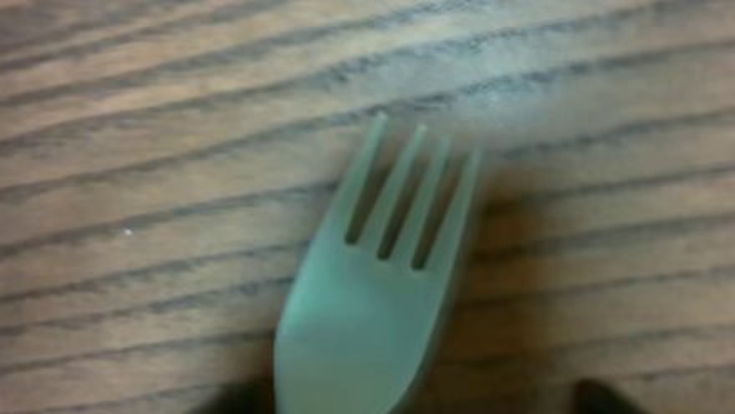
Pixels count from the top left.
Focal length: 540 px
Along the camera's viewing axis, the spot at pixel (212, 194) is 10 cm out.
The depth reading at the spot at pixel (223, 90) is 10 cm.
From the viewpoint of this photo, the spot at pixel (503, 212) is 10 cm away.
